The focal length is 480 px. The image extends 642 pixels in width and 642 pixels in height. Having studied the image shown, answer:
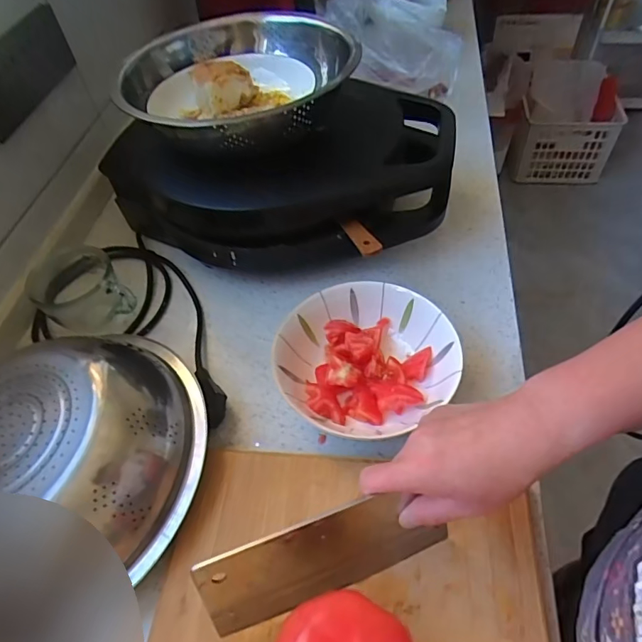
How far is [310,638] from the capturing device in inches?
10.08

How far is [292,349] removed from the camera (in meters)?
0.493

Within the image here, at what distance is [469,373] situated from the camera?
506 millimetres

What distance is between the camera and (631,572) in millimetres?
278

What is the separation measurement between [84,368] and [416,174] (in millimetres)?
378

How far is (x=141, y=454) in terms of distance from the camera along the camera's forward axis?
0.440m

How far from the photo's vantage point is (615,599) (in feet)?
0.925

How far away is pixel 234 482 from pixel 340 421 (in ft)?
0.372

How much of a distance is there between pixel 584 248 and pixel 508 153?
1.614ft

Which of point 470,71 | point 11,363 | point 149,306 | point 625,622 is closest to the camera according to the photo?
point 625,622

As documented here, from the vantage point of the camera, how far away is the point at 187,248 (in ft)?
1.910

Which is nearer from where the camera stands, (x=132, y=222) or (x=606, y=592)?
(x=606, y=592)

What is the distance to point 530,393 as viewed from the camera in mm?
319

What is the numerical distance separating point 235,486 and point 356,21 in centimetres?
80.3

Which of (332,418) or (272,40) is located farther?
(272,40)

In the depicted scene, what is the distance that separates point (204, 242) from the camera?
1.820 feet

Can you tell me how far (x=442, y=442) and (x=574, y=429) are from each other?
0.080 meters

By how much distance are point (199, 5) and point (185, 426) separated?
0.798 meters

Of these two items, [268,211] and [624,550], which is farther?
[268,211]

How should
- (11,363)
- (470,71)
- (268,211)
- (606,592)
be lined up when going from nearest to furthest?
1. (606,592)
2. (11,363)
3. (268,211)
4. (470,71)

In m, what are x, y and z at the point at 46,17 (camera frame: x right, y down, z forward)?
(-0.343, -0.379, 0.597)

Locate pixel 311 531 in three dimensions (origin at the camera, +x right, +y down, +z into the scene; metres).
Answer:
(-0.007, 0.143, 0.325)

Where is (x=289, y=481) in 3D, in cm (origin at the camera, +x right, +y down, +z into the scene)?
(-2.8, 14.4, 42.9)
